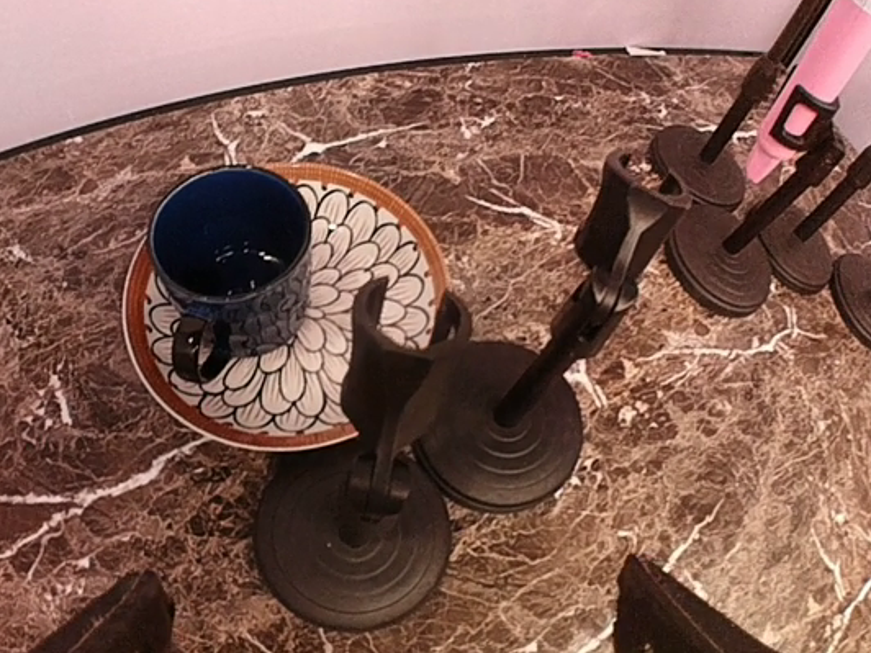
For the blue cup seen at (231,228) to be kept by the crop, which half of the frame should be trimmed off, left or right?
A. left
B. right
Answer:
B.
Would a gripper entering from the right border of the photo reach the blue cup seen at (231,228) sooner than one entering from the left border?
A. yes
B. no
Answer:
B.
